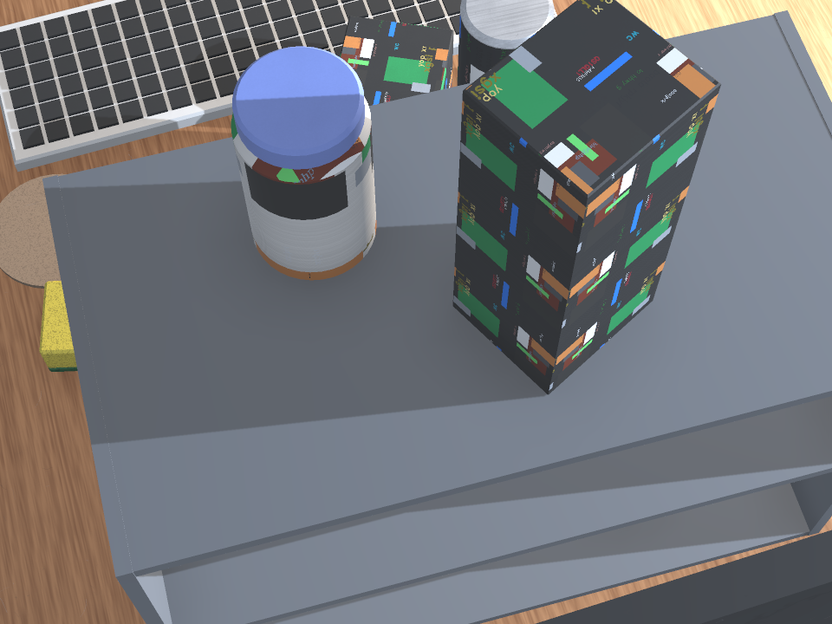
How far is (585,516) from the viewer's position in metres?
0.830

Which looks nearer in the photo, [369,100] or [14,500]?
[369,100]

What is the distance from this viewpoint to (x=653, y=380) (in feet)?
2.367

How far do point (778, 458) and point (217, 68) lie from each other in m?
0.531

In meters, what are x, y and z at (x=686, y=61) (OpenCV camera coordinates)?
(0.107, -0.099, 0.576)

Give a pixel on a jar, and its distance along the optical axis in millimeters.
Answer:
(306, 161), 645 millimeters

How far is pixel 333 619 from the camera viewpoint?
940 millimetres

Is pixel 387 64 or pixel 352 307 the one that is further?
pixel 387 64

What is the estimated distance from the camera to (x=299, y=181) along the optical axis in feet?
2.151

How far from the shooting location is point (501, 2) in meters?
1.019

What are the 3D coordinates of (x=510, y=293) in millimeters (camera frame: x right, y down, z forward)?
(43, -9, 670)

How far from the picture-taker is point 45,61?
1.126m

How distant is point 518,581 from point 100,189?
14.98 inches

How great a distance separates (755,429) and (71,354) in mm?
461

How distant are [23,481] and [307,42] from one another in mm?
399

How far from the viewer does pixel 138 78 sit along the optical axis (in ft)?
3.670

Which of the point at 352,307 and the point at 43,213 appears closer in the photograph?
the point at 352,307

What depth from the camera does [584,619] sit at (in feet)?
1.925
